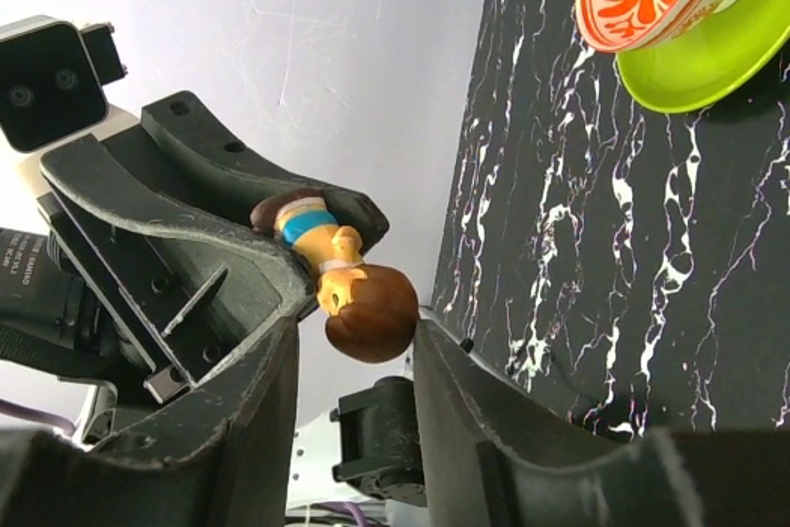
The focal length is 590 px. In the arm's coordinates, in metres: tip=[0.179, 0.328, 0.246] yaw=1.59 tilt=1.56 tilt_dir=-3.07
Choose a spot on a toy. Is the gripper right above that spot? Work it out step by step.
Toy: pixel (367, 301)
Where the gripper would land: right of the picture
Offset right in the picture ≈ 0.014 m (measured parallel to the ground, though from here the point appears left of the landing spot)
Offset up in the picture ≈ 0.000 m
Picture right, in the arm's axes = (cos(yaw), sin(yaw)) = (cos(1.59), sin(1.59)) = (-0.019, 1.000)
Picture up, in the arm's axes = (-sin(yaw), cos(yaw)) = (-1.000, -0.019)
Move = offset right * picture right + offset up * picture up = 0.014 * (-0.019, 1.000) + 0.000 * (-1.000, -0.019) = (0.000, 0.014) m
Target = tip + move = (0.179, 0.328) + (0.000, 0.014) = (0.179, 0.342) m
Length of the move = sqrt(0.000^2 + 0.014^2) = 0.014 m
Lined up (within 0.02 m)? 0.014 < 0.02, so yes
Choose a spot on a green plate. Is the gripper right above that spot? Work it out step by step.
Green plate: pixel (679, 76)
Where the gripper would land: right of the picture
Offset right in the picture ≈ -0.038 m
Offset up in the picture ≈ 0.223 m
Picture right, in the arm's axes = (cos(yaw), sin(yaw)) = (cos(1.59), sin(1.59)) = (-0.019, 1.000)
Picture up, in the arm's axes = (-sin(yaw), cos(yaw)) = (-1.000, -0.019)
Move = offset right * picture right + offset up * picture up = -0.038 * (-0.019, 1.000) + 0.223 * (-1.000, -0.019) = (-0.222, -0.042) m
Target = tip + move = (0.179, 0.328) + (-0.222, -0.042) = (-0.043, 0.286) m
Length of the move = sqrt((-0.222)^2 + (-0.042)^2) = 0.226 m
Lined up (within 0.02 m)? 0.226 >= 0.02, so no
